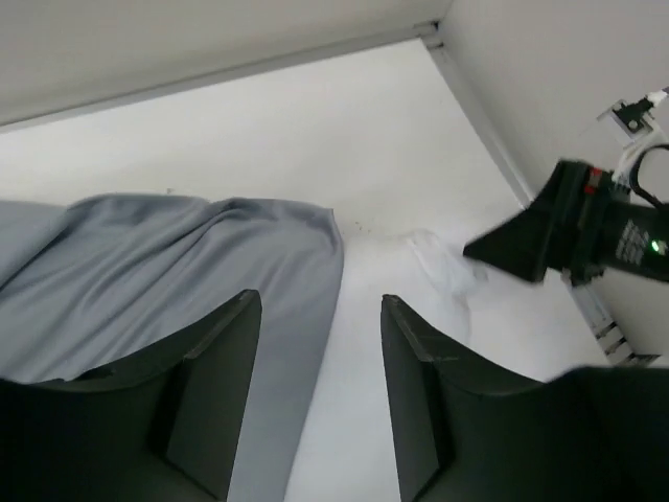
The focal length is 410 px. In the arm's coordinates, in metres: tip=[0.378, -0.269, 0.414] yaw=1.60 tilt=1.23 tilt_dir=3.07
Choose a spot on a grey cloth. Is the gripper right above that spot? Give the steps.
Grey cloth: pixel (187, 261)
Going straight down, the gripper lands at: (245, 368)
Offset right in the image ≈ -0.084 m
Offset up in the image ≈ 0.131 m
Image right, in the arm's axes = (cos(yaw), sin(yaw)) = (cos(1.60), sin(1.60)) = (-0.029, 1.000)
Image up, in the arm's axes = (-sin(yaw), cos(yaw)) = (-1.000, -0.029)
Move = offset right × image right + offset up × image up = -0.084 × (-0.029, 1.000) + 0.131 × (-1.000, -0.029) = (-0.129, -0.088) m
Goal = tip + move = (0.378, -0.269) + (-0.129, -0.088) = (0.249, -0.357) m
Distance to move = √((-0.129)² + (-0.088)²) = 0.156 m
Lined up (within 0.02 m)? 0.156 ≥ 0.02, so no
